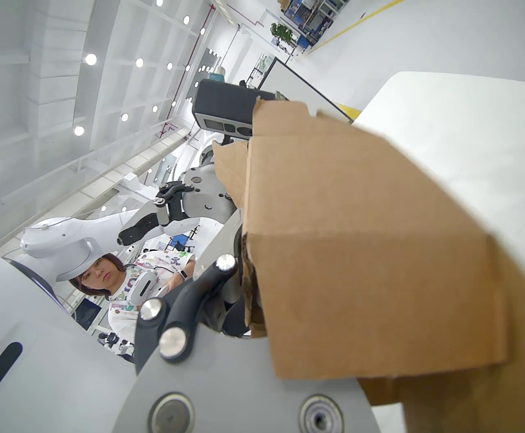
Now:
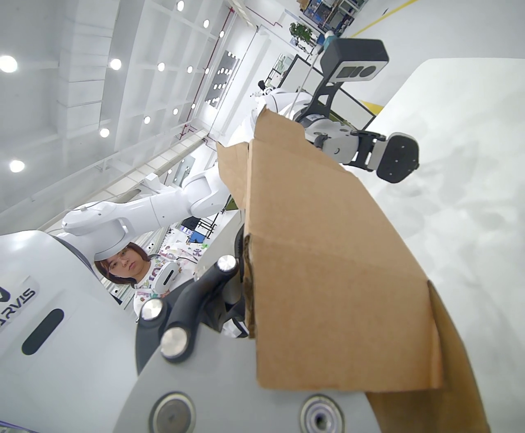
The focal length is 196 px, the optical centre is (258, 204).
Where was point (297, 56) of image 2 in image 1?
[276, 59]
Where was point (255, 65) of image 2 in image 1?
[237, 64]
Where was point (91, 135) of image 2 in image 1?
[64, 134]
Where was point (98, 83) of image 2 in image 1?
[72, 79]
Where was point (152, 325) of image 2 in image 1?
on the gripper
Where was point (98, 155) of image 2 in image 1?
[72, 154]
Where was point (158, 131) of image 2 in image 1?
[137, 129]
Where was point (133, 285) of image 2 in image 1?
[107, 297]
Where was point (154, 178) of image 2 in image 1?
[133, 178]
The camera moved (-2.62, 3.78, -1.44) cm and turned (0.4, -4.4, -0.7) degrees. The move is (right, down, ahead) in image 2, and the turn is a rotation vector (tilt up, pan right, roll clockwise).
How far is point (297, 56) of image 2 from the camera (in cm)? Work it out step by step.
Match in image 1: (276, 59)
Lens distortion: small
With the camera's turn undone = (276, 59) rotated by (-0.4, 4.4, 0.7) degrees = (293, 60)
Parallax in x = 293 - 297 = -4 px, too small to triangulate
Estimated depth: about 129.9 cm
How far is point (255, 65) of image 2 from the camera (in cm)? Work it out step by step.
Match in image 1: (237, 64)
Lens distortion: small
With the camera's turn undone = (237, 64) rotated by (-0.4, 4.4, 0.7) degrees = (254, 67)
Parallax in y = 67 - 65 = 2 px, too small to triangulate
Estimated depth: about 489.6 cm
